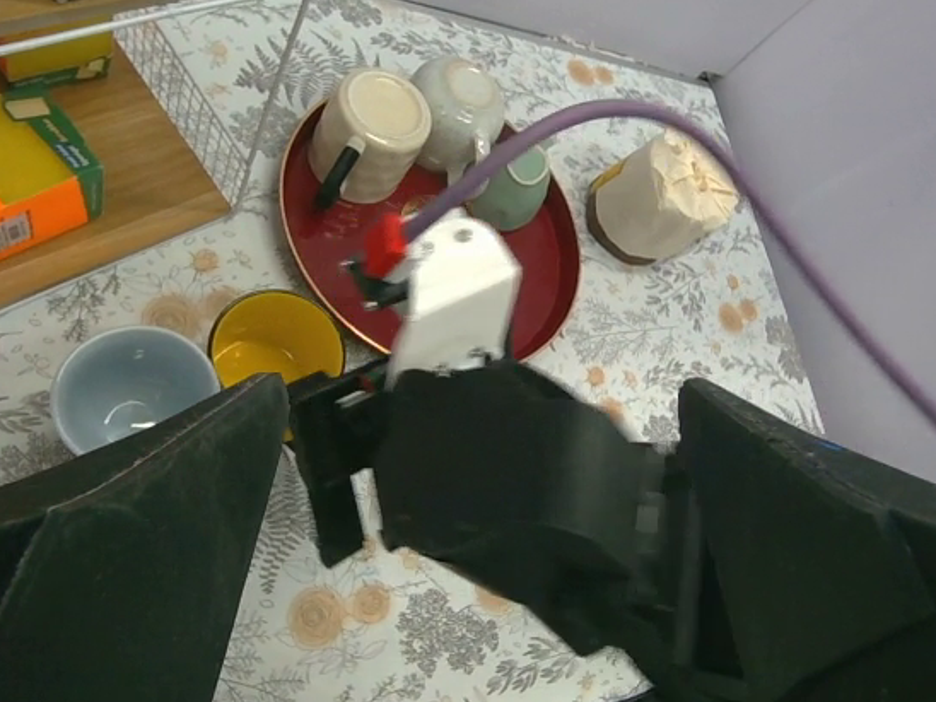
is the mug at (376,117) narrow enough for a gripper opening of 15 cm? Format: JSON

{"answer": true}

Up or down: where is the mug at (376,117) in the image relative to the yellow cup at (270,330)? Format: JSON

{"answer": "up"}

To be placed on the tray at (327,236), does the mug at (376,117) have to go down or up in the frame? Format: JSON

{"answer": "down"}

